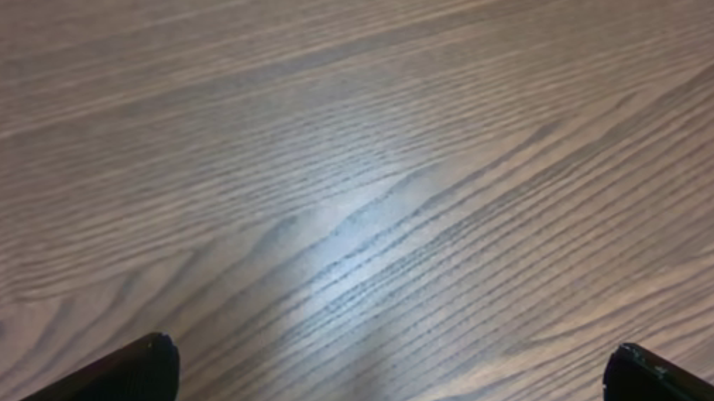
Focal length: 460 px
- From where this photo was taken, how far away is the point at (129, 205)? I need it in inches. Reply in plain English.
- Seen from the camera, the point at (129, 205) lies at a depth of 10.0 inches.
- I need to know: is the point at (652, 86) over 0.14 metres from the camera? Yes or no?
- Yes
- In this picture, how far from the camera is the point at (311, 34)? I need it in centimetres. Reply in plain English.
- Measured from the camera, the point at (311, 34) is 28.9 centimetres away.
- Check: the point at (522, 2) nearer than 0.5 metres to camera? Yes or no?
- Yes
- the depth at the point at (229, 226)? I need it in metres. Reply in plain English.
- Measured from the camera, the point at (229, 226) is 0.258 metres away.
